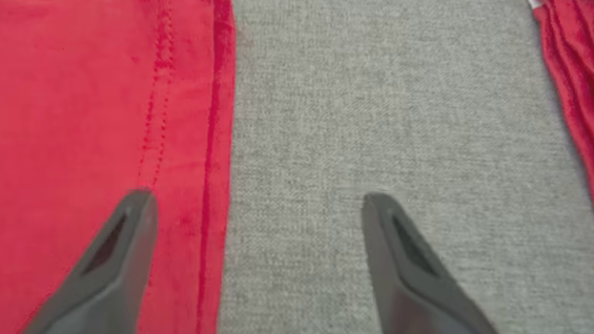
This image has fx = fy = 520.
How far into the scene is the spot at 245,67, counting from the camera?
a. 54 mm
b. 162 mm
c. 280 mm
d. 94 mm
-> b
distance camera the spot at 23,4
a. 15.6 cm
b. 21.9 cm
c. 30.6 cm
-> a
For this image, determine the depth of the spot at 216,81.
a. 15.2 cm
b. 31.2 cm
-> a
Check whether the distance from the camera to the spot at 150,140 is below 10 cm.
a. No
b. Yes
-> a
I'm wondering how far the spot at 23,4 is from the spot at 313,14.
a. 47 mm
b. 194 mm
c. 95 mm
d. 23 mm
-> c
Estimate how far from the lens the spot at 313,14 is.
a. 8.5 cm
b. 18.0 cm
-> b
